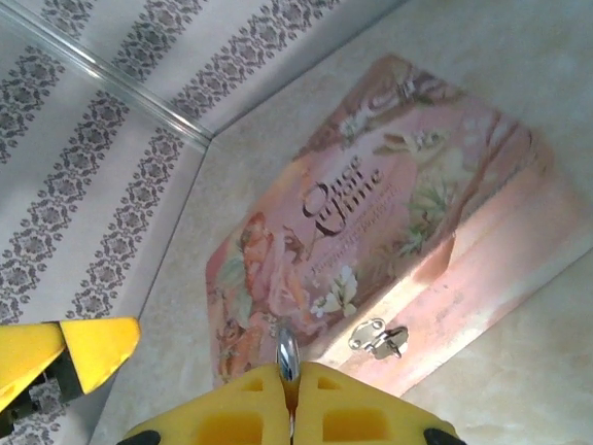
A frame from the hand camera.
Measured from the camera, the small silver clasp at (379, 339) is 0.21 m away.
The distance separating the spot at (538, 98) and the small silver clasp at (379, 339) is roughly 0.21 m.
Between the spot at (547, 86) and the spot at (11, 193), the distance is 0.78 m.
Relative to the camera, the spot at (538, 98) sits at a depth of 0.29 m.
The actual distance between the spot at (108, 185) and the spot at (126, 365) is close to 0.35 m.
